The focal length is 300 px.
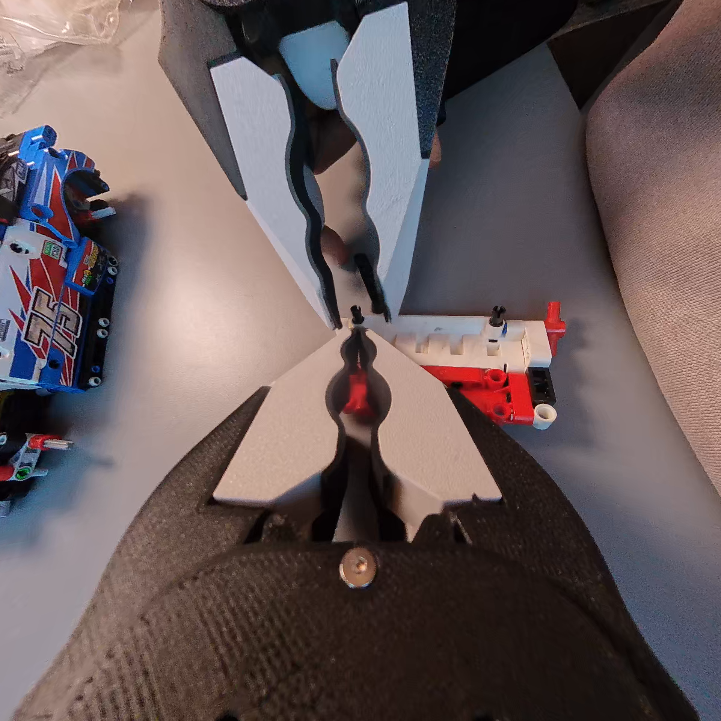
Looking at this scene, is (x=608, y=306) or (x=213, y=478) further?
(x=608, y=306)

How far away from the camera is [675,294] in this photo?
0.115m

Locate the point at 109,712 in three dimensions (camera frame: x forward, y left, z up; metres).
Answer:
(0.037, 0.030, -0.043)

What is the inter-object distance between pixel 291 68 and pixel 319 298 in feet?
0.285

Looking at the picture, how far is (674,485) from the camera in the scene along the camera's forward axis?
0.115 m

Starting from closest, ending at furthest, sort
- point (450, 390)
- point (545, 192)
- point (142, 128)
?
point (450, 390)
point (545, 192)
point (142, 128)

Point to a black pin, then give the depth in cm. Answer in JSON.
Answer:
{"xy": [356, 312], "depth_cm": 14.8}

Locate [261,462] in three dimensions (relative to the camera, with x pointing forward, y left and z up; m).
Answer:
(0.072, 0.024, -0.024)

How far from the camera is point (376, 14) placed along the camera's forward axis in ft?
0.303

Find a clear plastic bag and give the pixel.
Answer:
(47,23)

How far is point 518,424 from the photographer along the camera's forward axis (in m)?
0.133

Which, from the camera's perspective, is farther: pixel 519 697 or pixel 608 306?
pixel 608 306

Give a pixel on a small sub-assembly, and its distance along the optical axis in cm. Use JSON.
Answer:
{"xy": [23, 460], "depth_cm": 15.8}

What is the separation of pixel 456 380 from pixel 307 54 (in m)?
0.138

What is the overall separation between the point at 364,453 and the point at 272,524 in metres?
0.086

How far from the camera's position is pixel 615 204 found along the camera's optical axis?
0.458ft

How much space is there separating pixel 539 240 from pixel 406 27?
109 mm

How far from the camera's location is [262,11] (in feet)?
0.312

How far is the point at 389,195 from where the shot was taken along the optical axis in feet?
0.367

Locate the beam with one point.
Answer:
[367,281]

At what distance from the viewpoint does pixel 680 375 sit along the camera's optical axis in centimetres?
11.4

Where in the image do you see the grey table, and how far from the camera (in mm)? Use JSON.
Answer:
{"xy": [195, 273], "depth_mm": 199}
